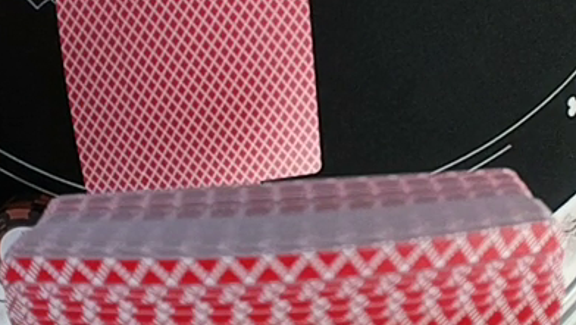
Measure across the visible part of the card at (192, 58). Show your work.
Actual size ≈ 8.4 cm
Endpoints: (66, 70), (311, 47)
Size in pixels = sqrt((311 - 66)^2 + (70 - 47)^2) = 246 px
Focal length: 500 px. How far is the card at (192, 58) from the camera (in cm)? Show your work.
Distance from the camera = focal length * actual size / size in pixels = 500 * 8.4 / 246 = 17.1 cm
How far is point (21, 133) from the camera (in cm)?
15.8
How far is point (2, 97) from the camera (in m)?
0.154
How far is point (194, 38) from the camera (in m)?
0.159
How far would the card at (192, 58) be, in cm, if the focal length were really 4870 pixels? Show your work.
Distance from the camera = focal length * actual size / size in pixels = 4870 * 8.4 / 246 = 166.3 cm
